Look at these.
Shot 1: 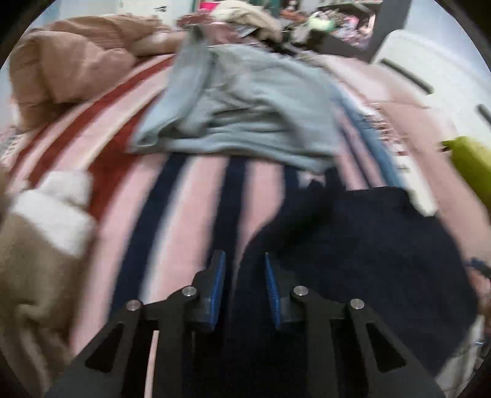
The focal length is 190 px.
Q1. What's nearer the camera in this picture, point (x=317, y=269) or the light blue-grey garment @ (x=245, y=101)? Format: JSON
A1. {"result": "point (x=317, y=269)"}

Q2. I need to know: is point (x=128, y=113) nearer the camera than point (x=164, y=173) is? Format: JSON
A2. {"result": false}

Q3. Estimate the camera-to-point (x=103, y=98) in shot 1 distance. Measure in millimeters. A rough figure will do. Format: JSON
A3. {"result_mm": 273}

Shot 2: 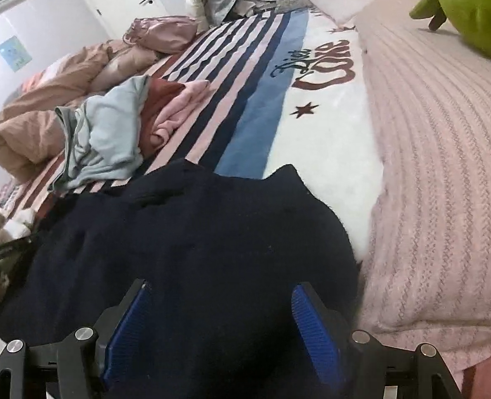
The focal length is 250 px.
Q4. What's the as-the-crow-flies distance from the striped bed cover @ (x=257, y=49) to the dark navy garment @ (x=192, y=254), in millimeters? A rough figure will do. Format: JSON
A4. {"result_mm": 584}

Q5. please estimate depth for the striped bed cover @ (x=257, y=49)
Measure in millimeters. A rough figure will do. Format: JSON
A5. {"result_mm": 579}

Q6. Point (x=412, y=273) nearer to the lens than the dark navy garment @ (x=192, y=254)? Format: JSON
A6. {"result": true}

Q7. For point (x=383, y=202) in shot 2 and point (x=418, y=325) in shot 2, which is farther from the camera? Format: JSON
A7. {"result": "point (x=383, y=202) in shot 2"}

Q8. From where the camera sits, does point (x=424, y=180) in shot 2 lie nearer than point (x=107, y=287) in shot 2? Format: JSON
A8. {"result": true}

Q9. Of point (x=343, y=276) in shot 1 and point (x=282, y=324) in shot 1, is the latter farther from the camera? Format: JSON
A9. {"result": false}

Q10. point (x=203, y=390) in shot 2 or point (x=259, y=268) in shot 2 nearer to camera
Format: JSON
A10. {"result": "point (x=203, y=390) in shot 2"}

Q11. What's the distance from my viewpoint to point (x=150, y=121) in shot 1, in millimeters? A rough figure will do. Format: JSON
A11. {"result_mm": 183}

